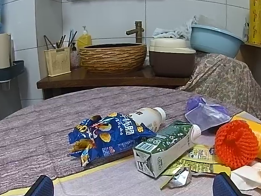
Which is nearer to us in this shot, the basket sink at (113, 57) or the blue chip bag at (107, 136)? The blue chip bag.
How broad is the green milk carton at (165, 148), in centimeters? 5 centimeters.
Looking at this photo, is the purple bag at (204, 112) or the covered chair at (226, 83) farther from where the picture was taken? The covered chair.
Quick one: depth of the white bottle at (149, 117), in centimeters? 38 centimeters.
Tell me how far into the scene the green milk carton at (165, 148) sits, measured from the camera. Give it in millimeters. 303 millimeters.
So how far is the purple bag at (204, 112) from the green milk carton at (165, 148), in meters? 0.16 meters.
